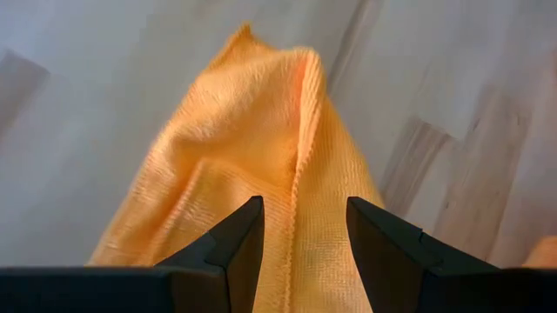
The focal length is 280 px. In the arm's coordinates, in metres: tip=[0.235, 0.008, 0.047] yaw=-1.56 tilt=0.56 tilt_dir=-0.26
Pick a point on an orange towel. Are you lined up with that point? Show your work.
Orange towel: pixel (254, 139)
Spot straight below the gripper: (289, 209)
Error right in the image ≈ -0.018 m
Error up in the image ≈ 0.037 m
Image right, in the arm's axes = (cos(yaw), sin(yaw)) = (cos(-1.56), sin(-1.56)) = (0.011, -1.000)
Image up, in the arm's axes = (-sin(yaw), cos(yaw)) = (1.000, 0.011)
Move = error right × image right + error up × image up = -0.018 × (0.011, -1.000) + 0.037 × (1.000, 0.011) = (0.037, 0.018) m
New position = tip + move = (0.235, 0.008) + (0.037, 0.018) = (0.272, 0.026) m
Length of the move = √(0.037² + 0.018²) = 0.041 m
Lined up (within 0.02 m)? 0.041 ≥ 0.02, so no
